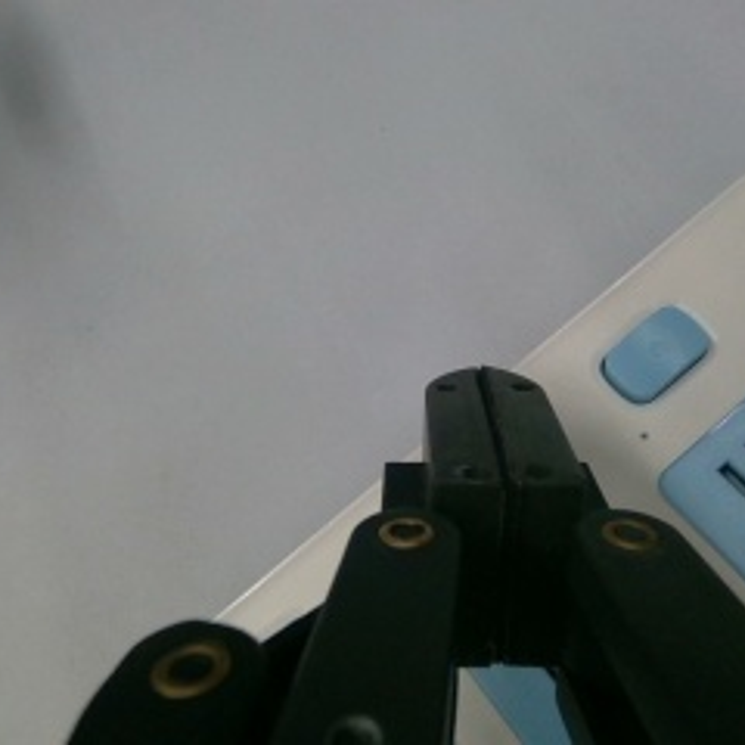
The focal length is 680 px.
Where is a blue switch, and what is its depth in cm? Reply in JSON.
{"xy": [662, 349], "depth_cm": 11.8}
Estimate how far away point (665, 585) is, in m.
0.06
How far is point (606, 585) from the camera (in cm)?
6.2
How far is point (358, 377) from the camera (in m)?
0.16
